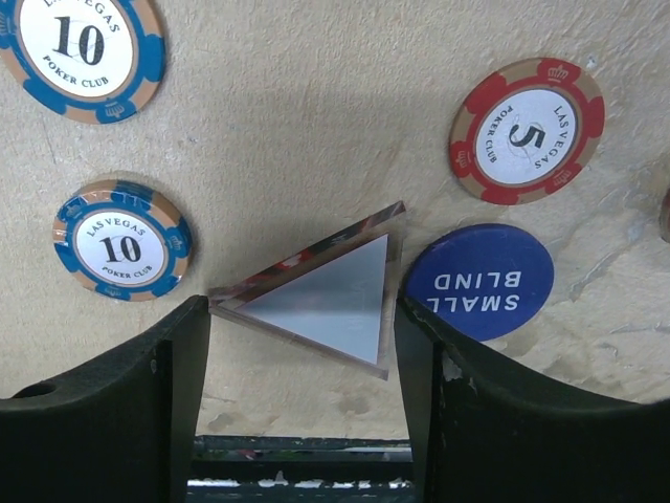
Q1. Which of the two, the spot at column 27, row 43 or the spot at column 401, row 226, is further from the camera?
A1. The spot at column 401, row 226.

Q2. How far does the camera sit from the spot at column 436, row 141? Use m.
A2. 0.126 meters.

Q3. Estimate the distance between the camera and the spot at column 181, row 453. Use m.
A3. 0.110 meters.

